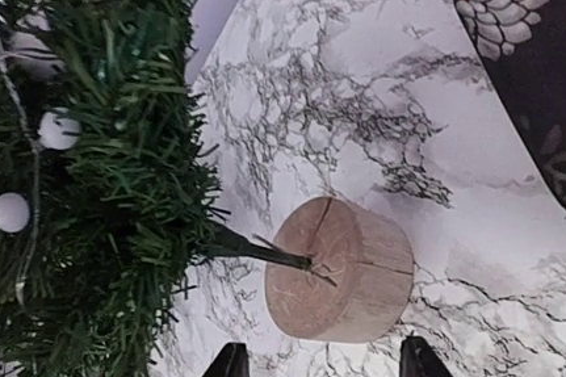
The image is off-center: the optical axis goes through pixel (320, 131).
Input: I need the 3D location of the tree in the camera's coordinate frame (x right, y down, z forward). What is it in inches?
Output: (-3.7, -1.0, 6.1)
